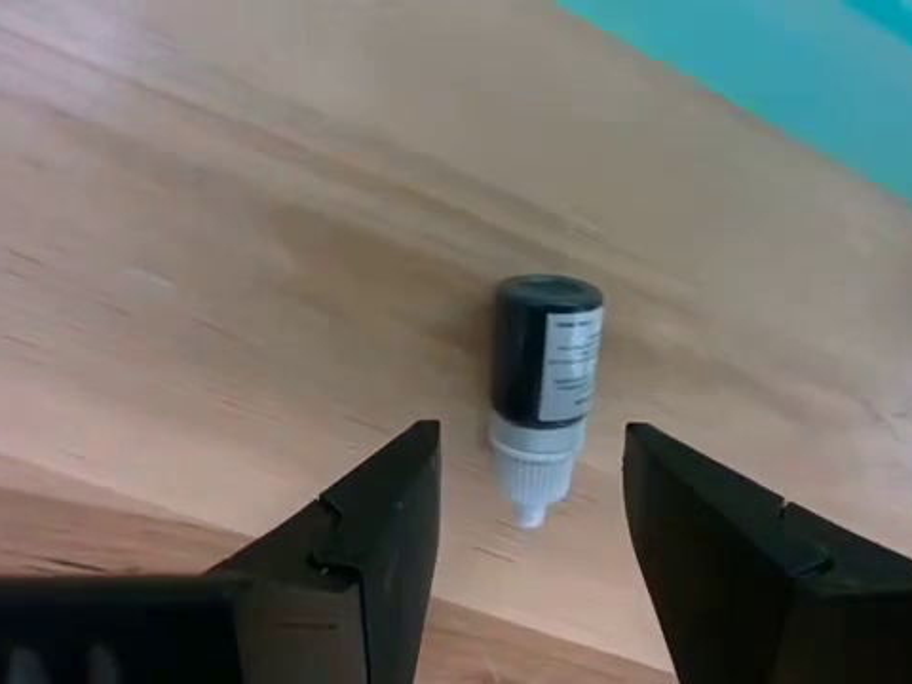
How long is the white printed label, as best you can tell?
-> 1.9 centimetres
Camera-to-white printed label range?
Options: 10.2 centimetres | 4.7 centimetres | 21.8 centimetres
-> 10.2 centimetres
